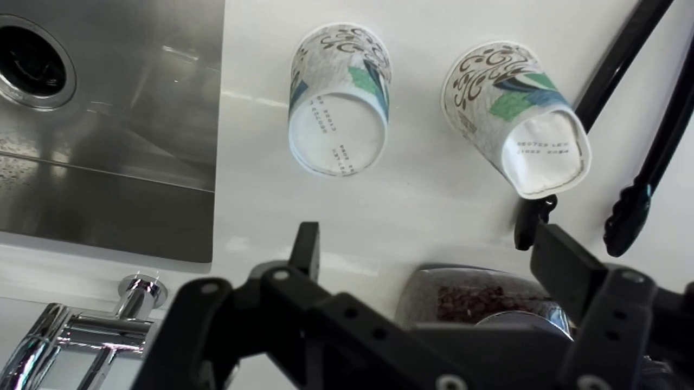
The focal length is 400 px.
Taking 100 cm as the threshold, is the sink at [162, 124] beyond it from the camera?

no

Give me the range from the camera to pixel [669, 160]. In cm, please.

about 36.0 cm

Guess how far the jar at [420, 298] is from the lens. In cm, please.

about 41.8 cm

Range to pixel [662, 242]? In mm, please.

about 434 mm

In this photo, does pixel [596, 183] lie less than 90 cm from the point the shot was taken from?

yes

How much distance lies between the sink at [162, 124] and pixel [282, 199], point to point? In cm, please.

about 25.7 cm

